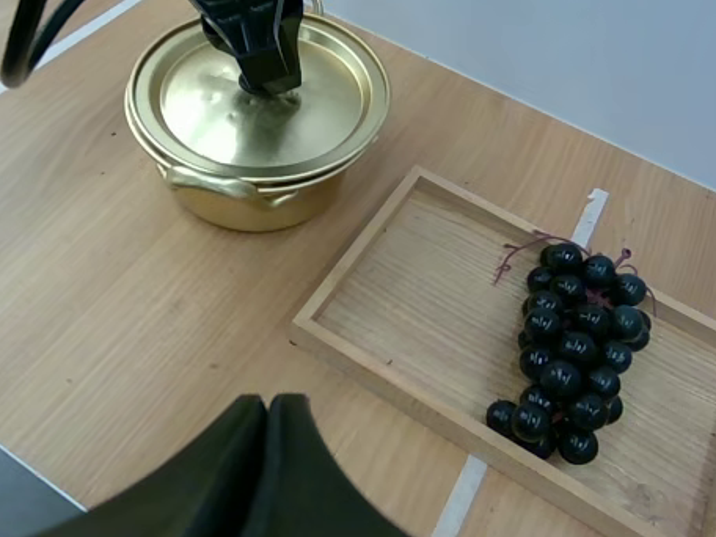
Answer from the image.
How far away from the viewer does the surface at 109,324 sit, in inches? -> 14.5 in
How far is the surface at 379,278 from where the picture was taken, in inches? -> 15.9 in
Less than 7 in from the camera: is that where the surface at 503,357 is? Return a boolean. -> false
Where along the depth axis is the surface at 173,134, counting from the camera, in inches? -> 14.6 in
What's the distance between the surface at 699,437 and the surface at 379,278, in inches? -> 8.5 in
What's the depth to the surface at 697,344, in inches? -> 16.0 in
